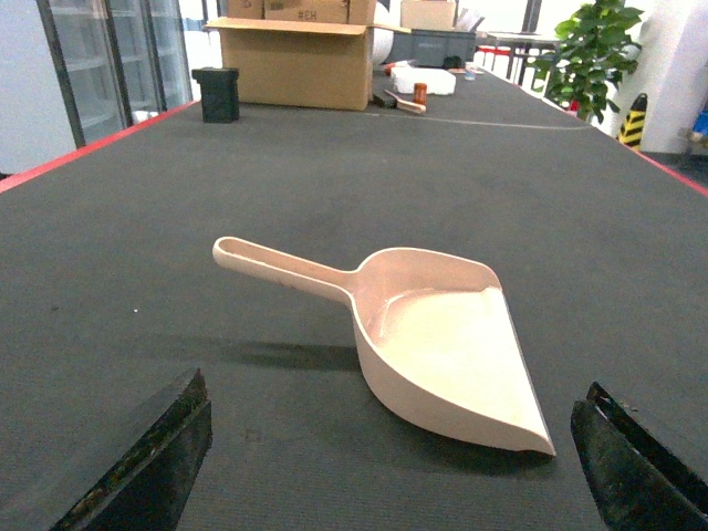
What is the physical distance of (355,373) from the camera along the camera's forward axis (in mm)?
401

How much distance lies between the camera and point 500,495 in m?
0.299

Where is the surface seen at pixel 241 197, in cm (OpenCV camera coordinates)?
(-21.4, -13.6, 77.3)

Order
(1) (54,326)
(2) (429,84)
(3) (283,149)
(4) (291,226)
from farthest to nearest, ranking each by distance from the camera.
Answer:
1. (2) (429,84)
2. (3) (283,149)
3. (4) (291,226)
4. (1) (54,326)

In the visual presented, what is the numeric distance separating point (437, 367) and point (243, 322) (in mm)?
199

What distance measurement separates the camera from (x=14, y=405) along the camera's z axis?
1.140 feet

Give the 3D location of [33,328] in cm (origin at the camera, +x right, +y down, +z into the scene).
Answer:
(-32.3, 5.1, 43.2)

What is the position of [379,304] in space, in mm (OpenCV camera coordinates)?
(15, 31, 473)

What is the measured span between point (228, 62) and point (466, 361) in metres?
1.316

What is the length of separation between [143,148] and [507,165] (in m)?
0.830

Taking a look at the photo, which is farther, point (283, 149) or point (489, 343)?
point (283, 149)

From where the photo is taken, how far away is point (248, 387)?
14.84 inches

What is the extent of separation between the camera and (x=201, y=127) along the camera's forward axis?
1.202m

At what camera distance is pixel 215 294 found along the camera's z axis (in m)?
0.496

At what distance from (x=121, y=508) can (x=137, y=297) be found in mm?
465

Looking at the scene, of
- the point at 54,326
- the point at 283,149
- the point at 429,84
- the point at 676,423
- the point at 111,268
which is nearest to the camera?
the point at 676,423

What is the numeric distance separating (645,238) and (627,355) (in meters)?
0.328

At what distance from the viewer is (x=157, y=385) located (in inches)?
14.60

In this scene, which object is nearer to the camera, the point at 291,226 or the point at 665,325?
the point at 665,325

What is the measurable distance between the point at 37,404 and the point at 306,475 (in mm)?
225

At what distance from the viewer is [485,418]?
31.5cm

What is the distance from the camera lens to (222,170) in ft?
2.919

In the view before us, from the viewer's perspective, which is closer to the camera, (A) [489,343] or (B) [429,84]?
(A) [489,343]
